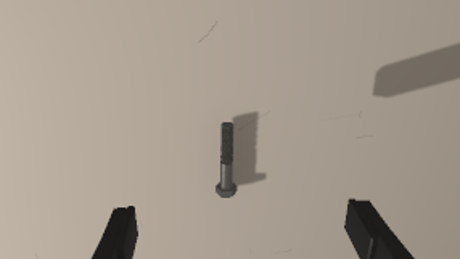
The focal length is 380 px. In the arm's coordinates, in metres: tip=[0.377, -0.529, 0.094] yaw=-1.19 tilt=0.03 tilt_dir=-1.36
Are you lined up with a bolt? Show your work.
Bolt: pixel (225, 163)
Going straight down, the gripper lands at: (229, 150)
Error right in the picture ≈ -0.002 m
Error up in the picture ≈ -0.007 m
Picture right, in the arm's axes = (cos(yaw), sin(yaw)) = (cos(-1.19), sin(-1.19)) = (0.372, -0.928)
Picture up, in the arm's axes = (-sin(yaw), cos(yaw)) = (0.928, 0.372)
Move = error right · picture right + error up · picture up = -0.002 · (0.372, -0.928) + (-0.007) · (0.928, 0.372) = (-0.007, -0.001) m
New position = tip + move = (0.377, -0.529) + (-0.007, -0.001) = (0.370, -0.530) m
Length of the move = √((-0.007)² + (-0.001)²) = 0.007 m
Lined up (within 0.02 m)? 0.007 < 0.02, so yes
